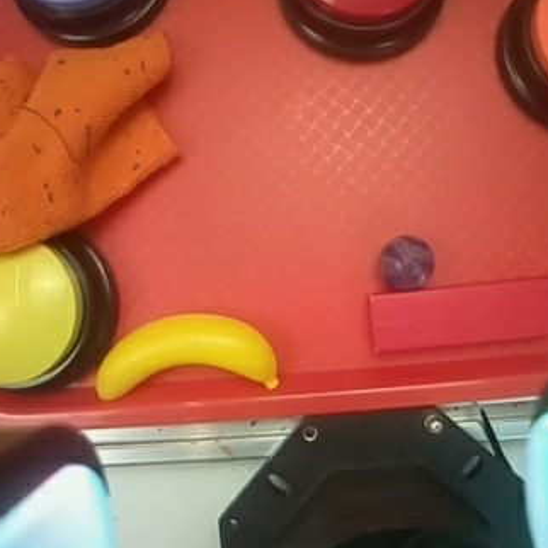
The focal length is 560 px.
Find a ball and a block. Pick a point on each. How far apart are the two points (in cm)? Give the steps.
Ball: pixel (409, 261), depth: about 26.8 cm
Block: pixel (463, 315), depth: about 27.8 cm
Offset across the image: about 3.9 cm
Depth offset = 27.8 - 26.8 = 1.0 cm
Distance = sqrt(offset across the image^2 + depth offset^2) = sqrt(3.9^2 + 1.0^2) = 4.0 cm
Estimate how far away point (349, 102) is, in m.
0.292
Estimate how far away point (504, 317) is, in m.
0.278
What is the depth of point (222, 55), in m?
0.292
